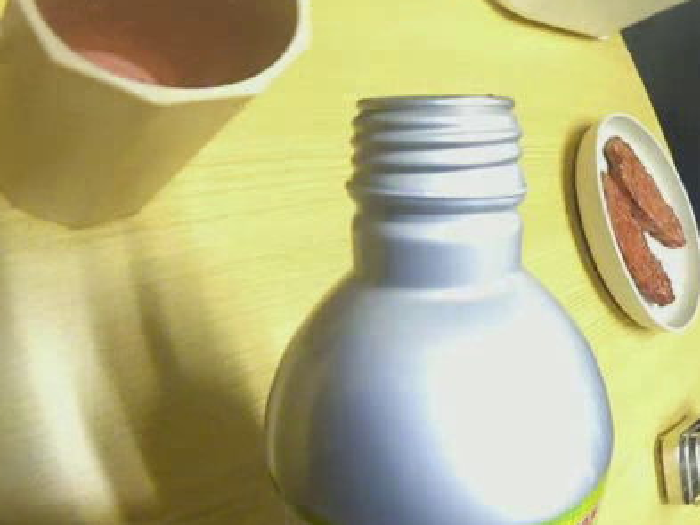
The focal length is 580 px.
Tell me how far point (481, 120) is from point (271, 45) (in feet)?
0.331

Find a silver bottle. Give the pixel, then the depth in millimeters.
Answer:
(437, 399), 79 millimeters

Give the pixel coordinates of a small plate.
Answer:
(638, 221)

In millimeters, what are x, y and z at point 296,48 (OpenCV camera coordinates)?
(-16, -65, 145)

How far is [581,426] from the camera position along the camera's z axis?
0.083 m

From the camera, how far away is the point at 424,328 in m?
0.084

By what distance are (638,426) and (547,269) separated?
0.530ft

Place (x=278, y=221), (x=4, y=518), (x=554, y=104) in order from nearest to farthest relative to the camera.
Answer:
1. (x=4, y=518)
2. (x=278, y=221)
3. (x=554, y=104)

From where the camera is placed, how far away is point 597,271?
407 millimetres

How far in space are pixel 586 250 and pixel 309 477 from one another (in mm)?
373

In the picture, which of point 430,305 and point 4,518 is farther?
point 4,518

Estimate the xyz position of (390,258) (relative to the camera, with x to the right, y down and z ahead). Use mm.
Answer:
(6, -1, 87)

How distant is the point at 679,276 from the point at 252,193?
1.267 feet

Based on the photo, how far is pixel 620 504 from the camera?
1.144ft

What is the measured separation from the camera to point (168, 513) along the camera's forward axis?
19.2 centimetres

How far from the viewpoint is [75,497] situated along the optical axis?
17.7 cm

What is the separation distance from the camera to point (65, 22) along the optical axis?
18.2 centimetres

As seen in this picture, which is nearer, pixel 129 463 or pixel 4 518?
pixel 4 518

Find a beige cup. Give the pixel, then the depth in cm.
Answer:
(141, 54), 21.7 cm

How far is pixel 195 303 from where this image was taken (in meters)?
0.231
